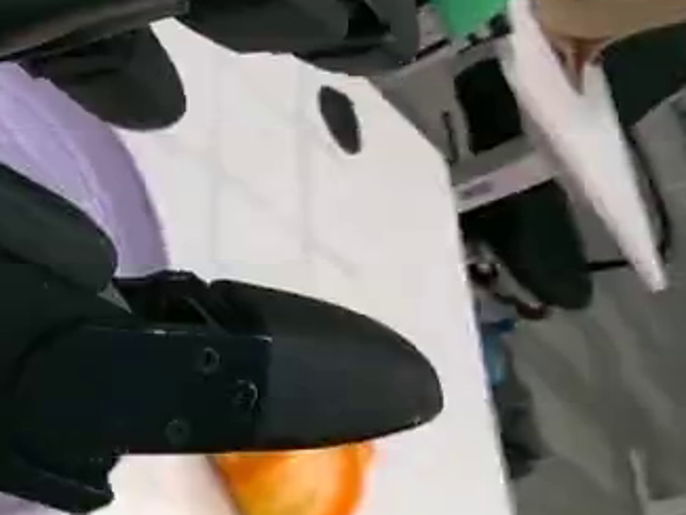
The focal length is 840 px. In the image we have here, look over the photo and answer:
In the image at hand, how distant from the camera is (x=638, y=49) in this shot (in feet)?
5.457

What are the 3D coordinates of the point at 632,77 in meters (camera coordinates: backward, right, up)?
(-1.675, 0.565, 0.358)

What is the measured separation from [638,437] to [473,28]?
114.49 inches

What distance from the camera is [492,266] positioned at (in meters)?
1.651

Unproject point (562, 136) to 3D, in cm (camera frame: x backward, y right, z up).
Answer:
(-108.7, 27.8, 15.7)

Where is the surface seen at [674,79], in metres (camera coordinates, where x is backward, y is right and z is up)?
(-1.743, 0.672, 0.367)

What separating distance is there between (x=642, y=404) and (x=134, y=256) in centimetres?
361.8

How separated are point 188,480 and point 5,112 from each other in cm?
18.0

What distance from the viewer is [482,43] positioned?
3.012 ft

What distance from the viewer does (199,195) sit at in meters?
0.460

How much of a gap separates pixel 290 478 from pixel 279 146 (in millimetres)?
254

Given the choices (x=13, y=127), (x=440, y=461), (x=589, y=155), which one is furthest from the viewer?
(x=589, y=155)

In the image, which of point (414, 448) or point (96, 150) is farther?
point (414, 448)

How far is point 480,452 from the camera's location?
65.2 centimetres

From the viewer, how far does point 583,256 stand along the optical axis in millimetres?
1914

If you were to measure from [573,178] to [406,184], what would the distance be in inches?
18.72

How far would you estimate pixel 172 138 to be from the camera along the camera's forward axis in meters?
0.456

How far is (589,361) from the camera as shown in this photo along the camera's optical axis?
10.768ft

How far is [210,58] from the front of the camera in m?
0.523

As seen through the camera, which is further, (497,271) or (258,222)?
(497,271)

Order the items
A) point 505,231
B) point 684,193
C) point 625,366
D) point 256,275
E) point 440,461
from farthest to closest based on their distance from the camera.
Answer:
point 684,193 → point 625,366 → point 505,231 → point 440,461 → point 256,275

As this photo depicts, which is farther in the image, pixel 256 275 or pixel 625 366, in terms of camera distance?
pixel 625 366

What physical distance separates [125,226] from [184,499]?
12.3 cm
